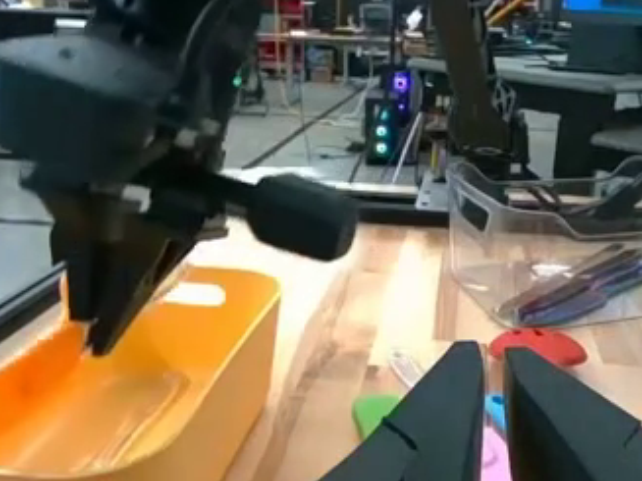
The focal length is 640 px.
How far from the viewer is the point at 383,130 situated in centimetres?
304.1

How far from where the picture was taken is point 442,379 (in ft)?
0.285

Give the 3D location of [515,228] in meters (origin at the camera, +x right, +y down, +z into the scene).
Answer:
(0.159, -0.010, 0.503)

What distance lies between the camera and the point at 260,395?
39.6 cm

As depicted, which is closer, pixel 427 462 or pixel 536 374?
pixel 427 462

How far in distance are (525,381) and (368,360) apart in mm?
385

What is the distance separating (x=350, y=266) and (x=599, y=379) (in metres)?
0.269

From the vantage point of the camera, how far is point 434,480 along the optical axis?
0.197 feet

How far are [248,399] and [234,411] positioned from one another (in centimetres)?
2.1

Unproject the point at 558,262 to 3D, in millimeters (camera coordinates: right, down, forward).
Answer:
(198, 18, 507)

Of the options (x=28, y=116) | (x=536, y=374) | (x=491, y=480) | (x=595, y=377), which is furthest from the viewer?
(x=595, y=377)

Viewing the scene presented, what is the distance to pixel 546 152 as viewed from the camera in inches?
44.25

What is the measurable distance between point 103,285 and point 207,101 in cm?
9.5

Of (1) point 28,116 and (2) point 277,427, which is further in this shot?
(2) point 277,427

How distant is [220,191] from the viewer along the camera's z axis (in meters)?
0.285

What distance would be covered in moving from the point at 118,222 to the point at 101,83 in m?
0.074

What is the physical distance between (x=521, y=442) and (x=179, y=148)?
22.0cm

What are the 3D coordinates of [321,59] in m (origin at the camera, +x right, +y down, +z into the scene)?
(0.018, -1.221, 4.404)

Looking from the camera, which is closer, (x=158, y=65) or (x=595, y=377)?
(x=158, y=65)

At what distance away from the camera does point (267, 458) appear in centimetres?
36.2

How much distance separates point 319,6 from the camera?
4.190 meters

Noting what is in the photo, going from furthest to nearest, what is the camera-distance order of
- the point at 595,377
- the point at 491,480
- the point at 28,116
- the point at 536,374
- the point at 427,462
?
the point at 595,377, the point at 491,480, the point at 28,116, the point at 536,374, the point at 427,462

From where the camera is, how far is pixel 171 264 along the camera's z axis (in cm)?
31.3
